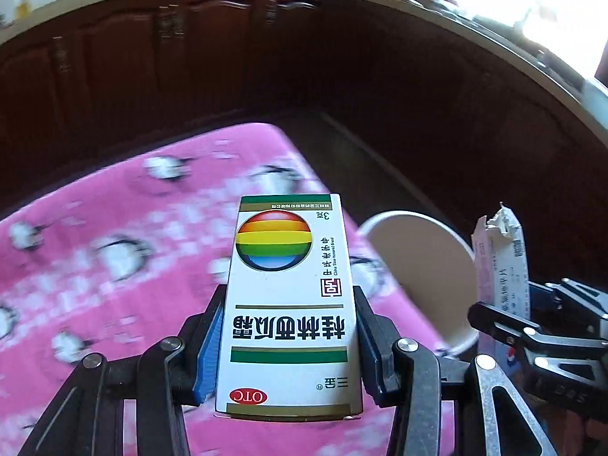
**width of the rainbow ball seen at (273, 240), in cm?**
3.3 centimeters

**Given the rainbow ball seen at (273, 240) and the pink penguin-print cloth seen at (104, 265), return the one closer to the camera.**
the rainbow ball

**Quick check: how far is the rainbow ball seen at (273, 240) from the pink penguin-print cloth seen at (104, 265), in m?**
0.222 meters

